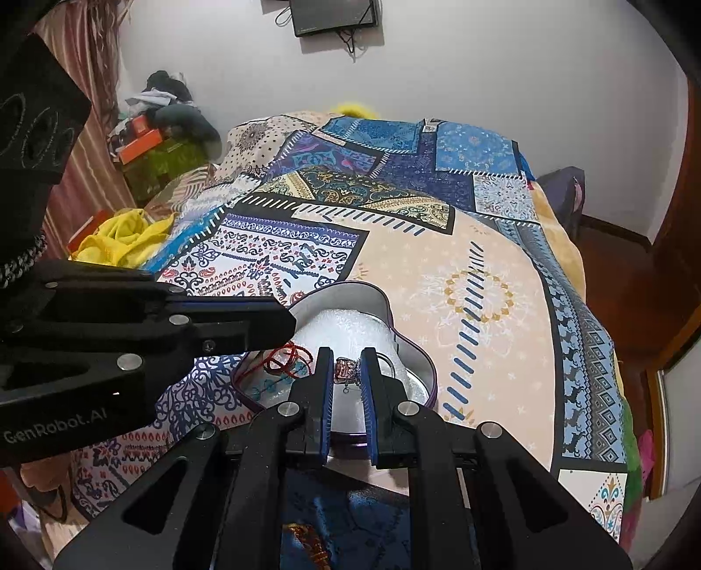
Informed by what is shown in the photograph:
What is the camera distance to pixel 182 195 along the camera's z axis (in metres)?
0.921

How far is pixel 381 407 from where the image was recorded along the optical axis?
8.0cm

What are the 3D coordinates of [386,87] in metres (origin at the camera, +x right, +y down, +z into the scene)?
(0.219, -0.980, 1.028)

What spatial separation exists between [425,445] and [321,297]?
122mm

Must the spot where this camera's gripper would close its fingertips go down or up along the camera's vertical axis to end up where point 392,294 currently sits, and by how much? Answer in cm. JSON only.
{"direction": "up", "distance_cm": 3.3}

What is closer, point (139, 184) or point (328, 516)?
point (328, 516)

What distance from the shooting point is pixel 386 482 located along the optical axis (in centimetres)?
10.6

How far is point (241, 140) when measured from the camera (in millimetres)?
569

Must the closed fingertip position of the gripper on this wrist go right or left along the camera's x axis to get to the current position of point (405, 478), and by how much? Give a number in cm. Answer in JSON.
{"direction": "right", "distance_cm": 3.0}

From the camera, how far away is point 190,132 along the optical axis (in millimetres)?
1298

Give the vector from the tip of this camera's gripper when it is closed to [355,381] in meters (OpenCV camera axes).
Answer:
(0.006, 0.010, 0.003)

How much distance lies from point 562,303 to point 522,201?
348 mm

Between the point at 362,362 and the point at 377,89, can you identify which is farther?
the point at 377,89

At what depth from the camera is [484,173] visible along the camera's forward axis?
47.5 cm

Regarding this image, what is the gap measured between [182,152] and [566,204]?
2.114m

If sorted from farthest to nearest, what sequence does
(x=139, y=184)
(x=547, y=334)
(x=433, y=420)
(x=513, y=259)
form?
1. (x=139, y=184)
2. (x=513, y=259)
3. (x=547, y=334)
4. (x=433, y=420)

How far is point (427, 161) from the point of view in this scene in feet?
1.776

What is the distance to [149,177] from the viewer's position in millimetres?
1236

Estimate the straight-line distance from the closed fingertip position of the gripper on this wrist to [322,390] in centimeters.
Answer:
4.1

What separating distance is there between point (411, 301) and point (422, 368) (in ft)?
0.247

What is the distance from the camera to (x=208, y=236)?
0.281 metres

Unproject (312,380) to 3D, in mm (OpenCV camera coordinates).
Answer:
(-11, 33, 95)

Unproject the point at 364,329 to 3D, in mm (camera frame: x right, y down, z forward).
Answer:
(14, 23, 161)

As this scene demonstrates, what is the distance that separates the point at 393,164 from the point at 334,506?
61.4 centimetres

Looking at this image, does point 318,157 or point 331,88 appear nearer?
point 318,157

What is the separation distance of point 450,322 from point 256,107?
163.5 centimetres

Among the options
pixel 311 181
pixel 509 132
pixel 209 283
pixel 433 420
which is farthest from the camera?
pixel 509 132
